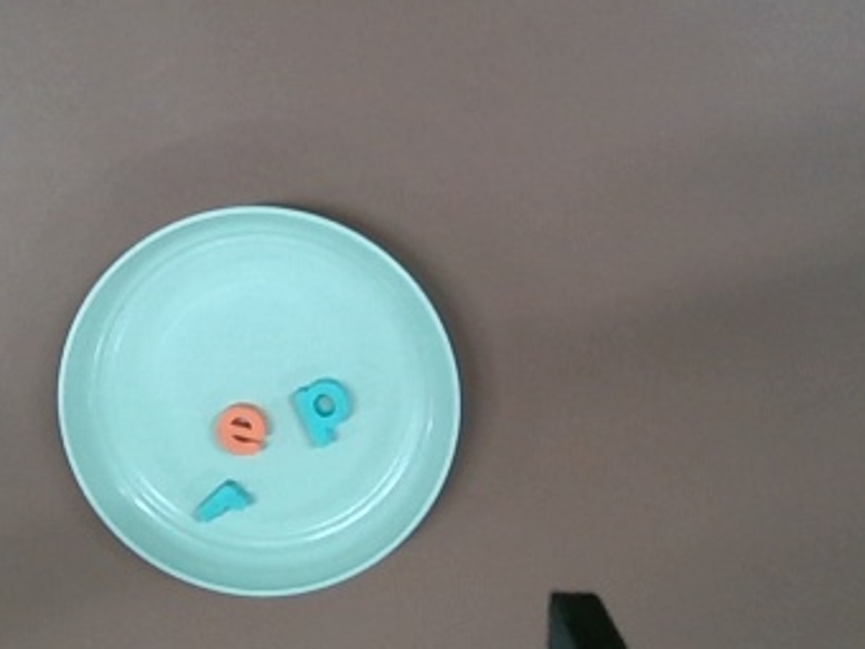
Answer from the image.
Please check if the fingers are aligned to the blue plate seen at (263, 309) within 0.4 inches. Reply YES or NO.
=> NO.
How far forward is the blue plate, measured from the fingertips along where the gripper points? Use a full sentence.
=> The axial distance from the jaws to the blue plate is 13.2 inches.
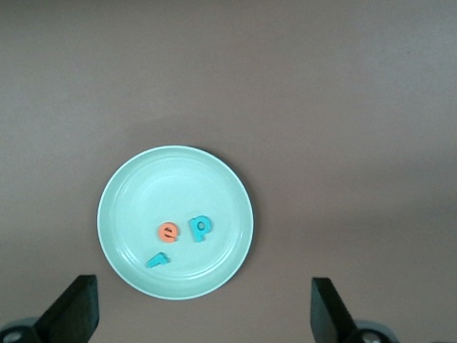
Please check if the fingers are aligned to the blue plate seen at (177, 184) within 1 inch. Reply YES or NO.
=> NO.
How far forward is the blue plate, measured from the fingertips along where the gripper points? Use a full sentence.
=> The axial distance from the jaws to the blue plate is 12.5 inches.
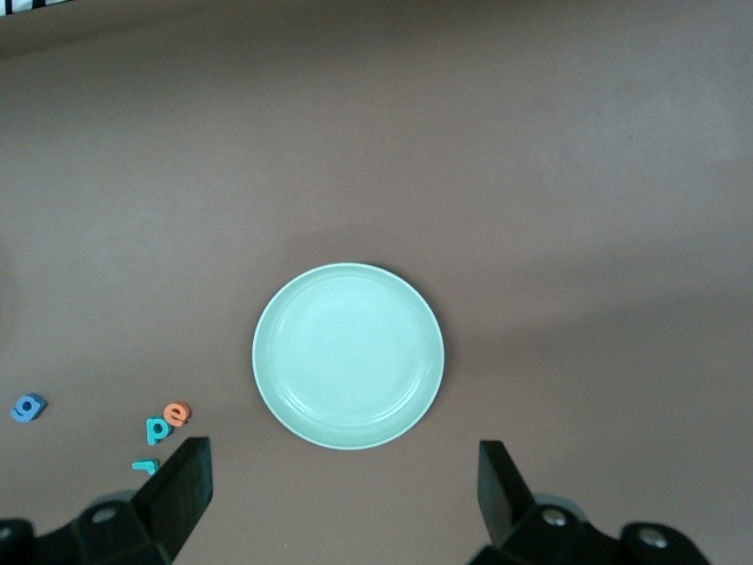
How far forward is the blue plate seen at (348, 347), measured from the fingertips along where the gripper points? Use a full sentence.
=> The axial distance from the jaws to the blue plate is 12.8 inches.
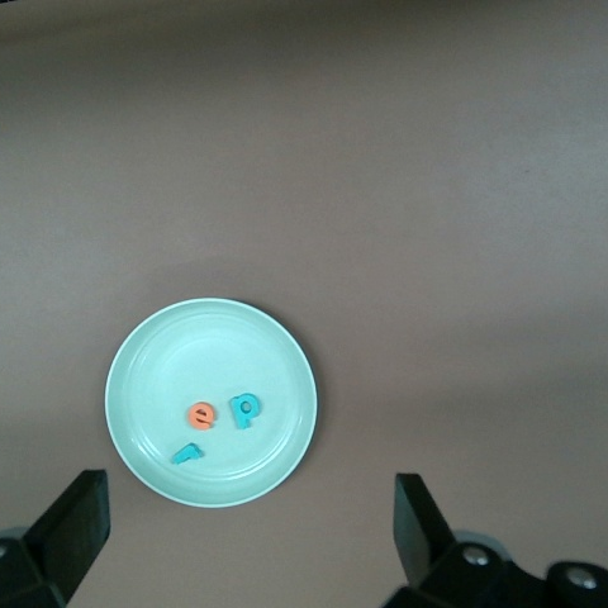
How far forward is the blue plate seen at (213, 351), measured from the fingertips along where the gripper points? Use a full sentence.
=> The axial distance from the jaws to the blue plate is 12.3 inches.
